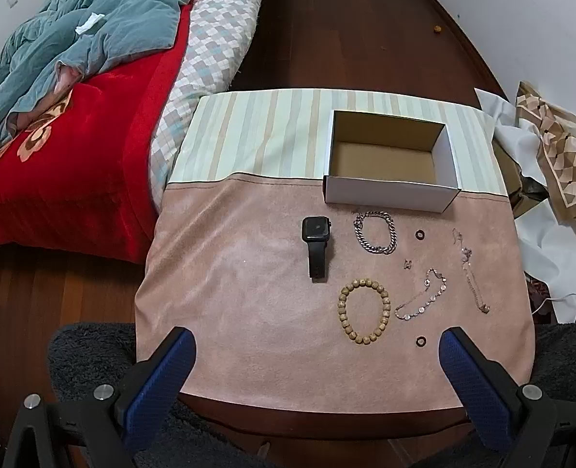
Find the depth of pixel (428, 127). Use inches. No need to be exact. Roughly 15 inches.
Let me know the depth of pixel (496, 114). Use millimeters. Approximately 755 millimeters.
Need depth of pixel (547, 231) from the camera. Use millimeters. Roughly 625 millimeters from the viewpoint.
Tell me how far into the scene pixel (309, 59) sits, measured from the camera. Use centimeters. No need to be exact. About 122 centimeters from the camera.
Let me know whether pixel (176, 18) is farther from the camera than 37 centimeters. yes
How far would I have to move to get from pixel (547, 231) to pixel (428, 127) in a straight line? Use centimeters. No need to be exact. ~61 centimeters
